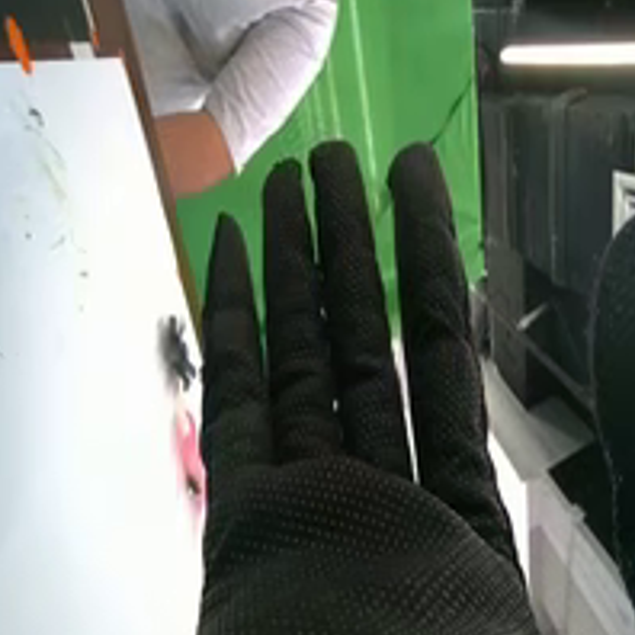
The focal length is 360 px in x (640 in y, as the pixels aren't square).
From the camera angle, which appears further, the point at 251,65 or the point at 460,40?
the point at 460,40

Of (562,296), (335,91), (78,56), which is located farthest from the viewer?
(562,296)

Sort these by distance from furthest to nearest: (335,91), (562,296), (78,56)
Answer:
(562,296) > (335,91) > (78,56)

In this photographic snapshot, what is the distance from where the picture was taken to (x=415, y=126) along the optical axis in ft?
3.825

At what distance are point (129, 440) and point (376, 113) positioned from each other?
40.22 inches

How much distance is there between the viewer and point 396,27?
1110 millimetres

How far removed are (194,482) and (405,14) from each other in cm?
103.9

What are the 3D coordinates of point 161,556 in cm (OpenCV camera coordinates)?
(-12.4, 10.8, 29.4)

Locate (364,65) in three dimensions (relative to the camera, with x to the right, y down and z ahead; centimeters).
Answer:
(14.5, -43.9, 111.8)

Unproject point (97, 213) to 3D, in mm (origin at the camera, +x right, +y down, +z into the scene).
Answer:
(-173, -46, 292)

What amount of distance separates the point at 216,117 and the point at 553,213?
163.1cm

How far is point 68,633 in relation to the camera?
191mm

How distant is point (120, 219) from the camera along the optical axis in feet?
1.064

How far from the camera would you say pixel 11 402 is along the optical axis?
0.603 feet

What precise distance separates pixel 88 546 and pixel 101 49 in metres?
0.263

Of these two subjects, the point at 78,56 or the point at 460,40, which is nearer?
the point at 78,56

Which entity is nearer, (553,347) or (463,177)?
(463,177)

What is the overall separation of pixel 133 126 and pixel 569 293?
1.983 m

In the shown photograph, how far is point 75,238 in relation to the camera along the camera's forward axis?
0.257m

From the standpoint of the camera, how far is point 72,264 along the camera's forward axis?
0.250 metres

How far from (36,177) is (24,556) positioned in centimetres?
13.0

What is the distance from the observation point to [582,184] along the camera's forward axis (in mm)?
1507

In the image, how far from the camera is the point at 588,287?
1586 mm
